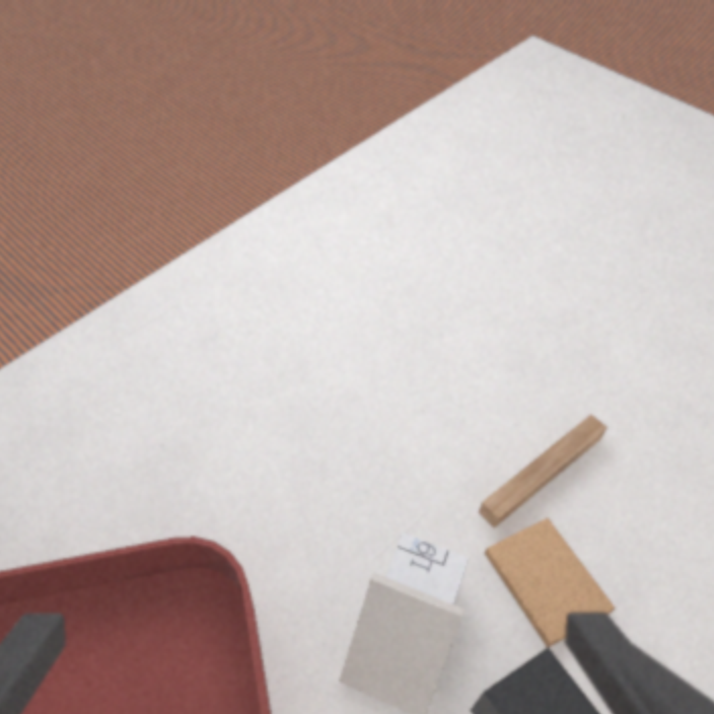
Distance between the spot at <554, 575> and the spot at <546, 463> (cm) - 9 centimeters
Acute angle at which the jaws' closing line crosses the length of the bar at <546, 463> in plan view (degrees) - 38°
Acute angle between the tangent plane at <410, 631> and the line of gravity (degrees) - 37°
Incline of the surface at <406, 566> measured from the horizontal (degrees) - 0°
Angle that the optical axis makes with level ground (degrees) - 52°
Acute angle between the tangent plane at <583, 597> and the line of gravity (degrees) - 90°
